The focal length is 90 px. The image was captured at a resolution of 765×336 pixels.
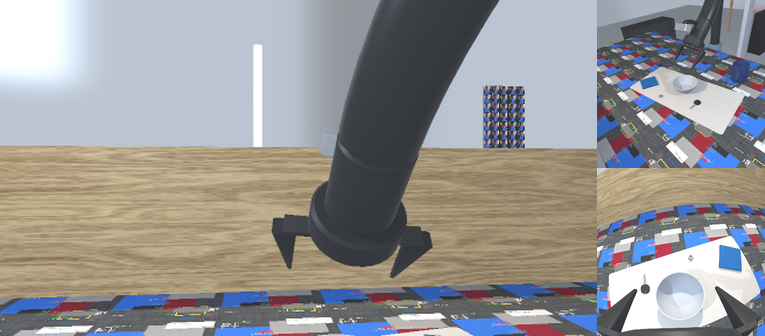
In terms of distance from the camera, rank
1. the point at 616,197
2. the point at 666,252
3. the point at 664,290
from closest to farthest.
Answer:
1. the point at 664,290
2. the point at 666,252
3. the point at 616,197

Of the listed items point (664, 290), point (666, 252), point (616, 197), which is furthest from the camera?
point (616, 197)

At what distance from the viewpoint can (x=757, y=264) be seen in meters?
0.243

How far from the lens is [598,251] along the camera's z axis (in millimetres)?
309

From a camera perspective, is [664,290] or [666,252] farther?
[666,252]

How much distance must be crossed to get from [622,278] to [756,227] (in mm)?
572

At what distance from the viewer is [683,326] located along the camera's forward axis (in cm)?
17.6

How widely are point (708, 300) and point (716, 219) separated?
0.298m

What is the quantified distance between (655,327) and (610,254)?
307mm

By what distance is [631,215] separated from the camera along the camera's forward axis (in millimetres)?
532

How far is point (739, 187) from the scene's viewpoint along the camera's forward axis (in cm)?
42.5

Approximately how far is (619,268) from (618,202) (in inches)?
16.83

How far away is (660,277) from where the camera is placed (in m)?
0.243

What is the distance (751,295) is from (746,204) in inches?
26.64

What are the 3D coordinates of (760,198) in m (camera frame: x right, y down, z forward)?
(0.642, -0.437, 0.470)

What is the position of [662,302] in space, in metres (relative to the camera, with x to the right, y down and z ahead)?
(-0.041, 0.117, 0.192)

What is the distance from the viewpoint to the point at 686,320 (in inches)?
7.25

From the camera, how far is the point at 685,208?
1.286 ft

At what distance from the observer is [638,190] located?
1.309ft

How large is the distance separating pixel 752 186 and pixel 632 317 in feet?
3.017

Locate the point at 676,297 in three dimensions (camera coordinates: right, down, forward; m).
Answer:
(-0.011, 0.111, 0.212)
